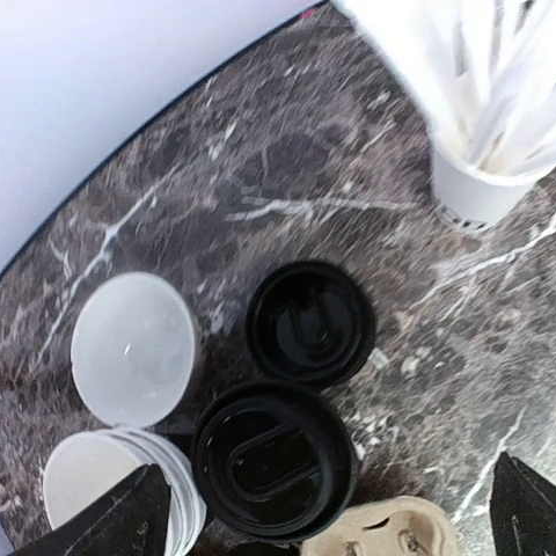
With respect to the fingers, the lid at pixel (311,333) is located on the left.
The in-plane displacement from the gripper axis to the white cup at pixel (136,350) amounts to 15.8 cm to the left and 9.2 cm down.
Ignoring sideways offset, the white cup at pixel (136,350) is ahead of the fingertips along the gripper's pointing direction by 19.2 cm.
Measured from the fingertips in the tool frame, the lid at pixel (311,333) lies 1.0 cm to the left, 6.2 cm down and 17.9 cm forward.
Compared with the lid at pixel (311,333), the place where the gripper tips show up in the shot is lower.
